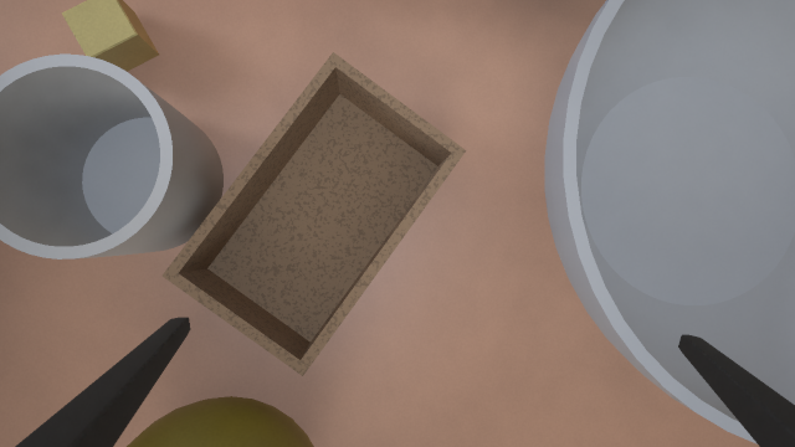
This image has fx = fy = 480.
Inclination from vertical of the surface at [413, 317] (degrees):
90
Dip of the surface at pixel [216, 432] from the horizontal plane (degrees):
63
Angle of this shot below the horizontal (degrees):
85
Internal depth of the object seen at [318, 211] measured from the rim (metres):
0.028
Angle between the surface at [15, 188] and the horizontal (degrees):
89
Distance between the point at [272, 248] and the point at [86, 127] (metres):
0.075
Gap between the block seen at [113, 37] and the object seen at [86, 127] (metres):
0.014
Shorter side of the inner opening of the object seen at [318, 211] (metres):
0.046
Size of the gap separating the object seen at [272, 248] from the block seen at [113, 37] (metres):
0.059
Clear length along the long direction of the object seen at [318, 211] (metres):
0.081
